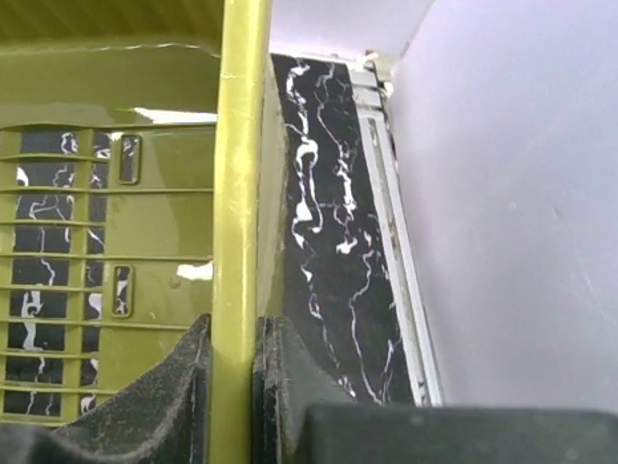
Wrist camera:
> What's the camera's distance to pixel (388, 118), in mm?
625 millimeters
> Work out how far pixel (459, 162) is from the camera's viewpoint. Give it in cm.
50.8 centimeters
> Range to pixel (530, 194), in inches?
16.5 inches
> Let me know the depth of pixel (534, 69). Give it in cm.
42.6 centimeters
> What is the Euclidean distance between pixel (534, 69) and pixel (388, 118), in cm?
21.3 centimeters
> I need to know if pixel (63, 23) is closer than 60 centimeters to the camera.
yep
